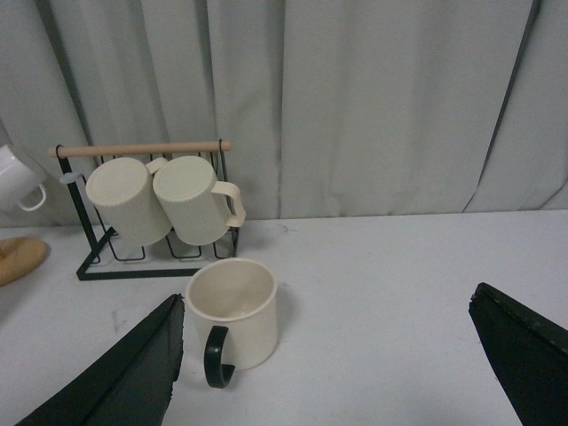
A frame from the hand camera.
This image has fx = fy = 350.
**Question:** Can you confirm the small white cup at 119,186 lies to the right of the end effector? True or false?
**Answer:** False

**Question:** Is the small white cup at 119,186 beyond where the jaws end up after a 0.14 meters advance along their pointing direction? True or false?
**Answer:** True

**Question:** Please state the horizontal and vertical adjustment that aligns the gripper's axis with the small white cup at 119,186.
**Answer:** Left: 0.203 meters / down: 0.107 meters

